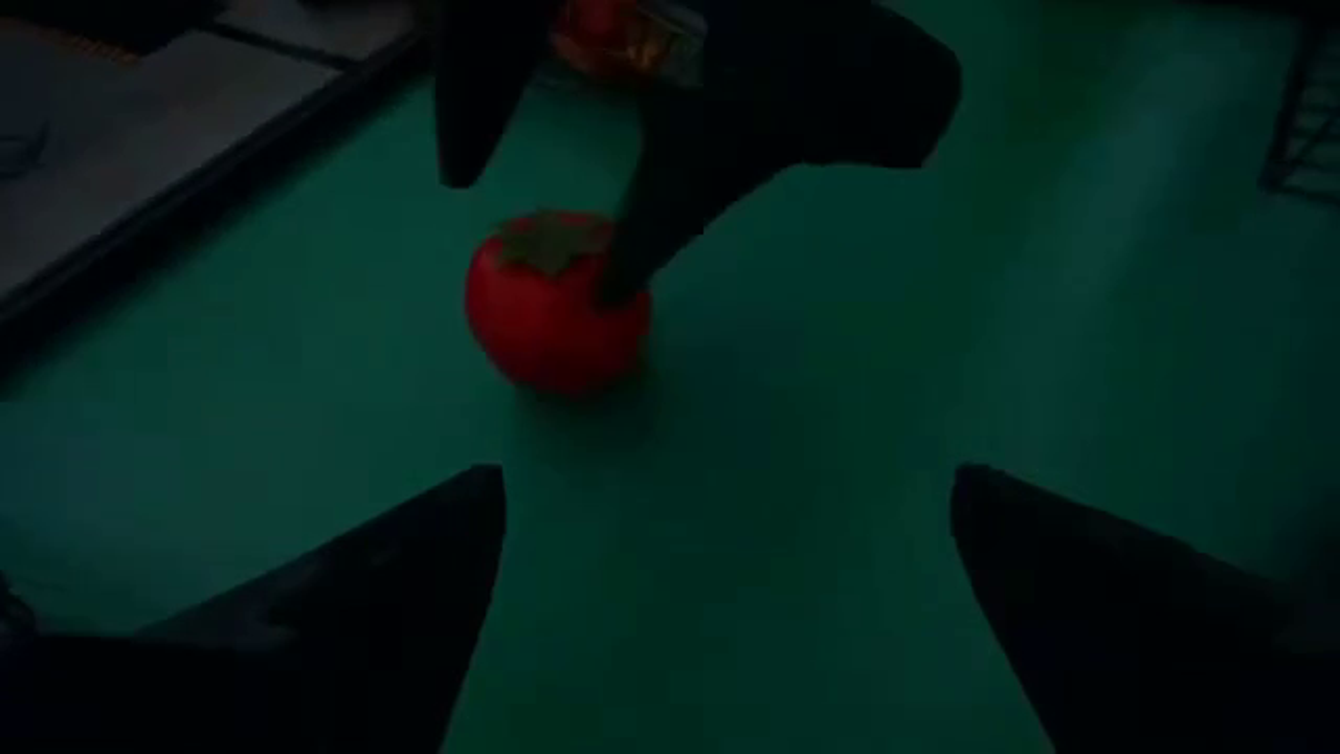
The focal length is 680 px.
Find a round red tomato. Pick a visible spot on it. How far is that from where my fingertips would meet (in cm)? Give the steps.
Where the fingertips would meet: pixel (737, 501), depth: about 11.0 cm
Round red tomato: pixel (560, 344), depth: about 22.5 cm
Ahead = object depth - fingertip depth = 22.5 - 11.0 = 11.5 cm
Right of the fingertips: about -4.8 cm
Down from the fingertips: about -3.2 cm
Distance = sqrt(ahead^2 + right^2 + down^2) = sqrt(11.5^2 + (-4.8)^2 + (-3.2)^2) = 12.9 cm
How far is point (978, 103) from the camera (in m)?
0.37
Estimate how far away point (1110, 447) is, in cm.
23.5
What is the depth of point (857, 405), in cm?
25.4
